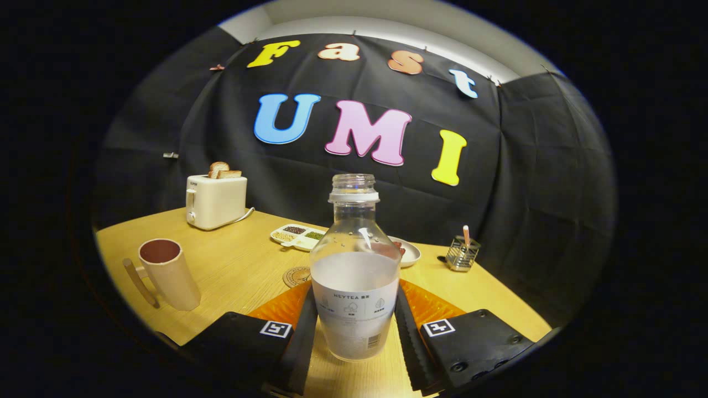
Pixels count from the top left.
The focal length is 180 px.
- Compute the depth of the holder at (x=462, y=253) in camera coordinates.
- 44.6 cm
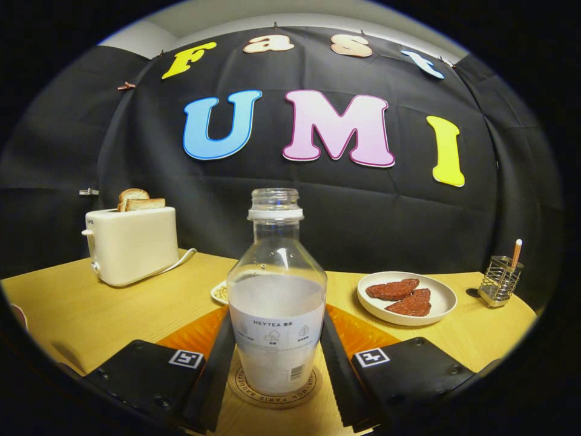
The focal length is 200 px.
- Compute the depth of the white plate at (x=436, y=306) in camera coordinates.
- 23.5 cm
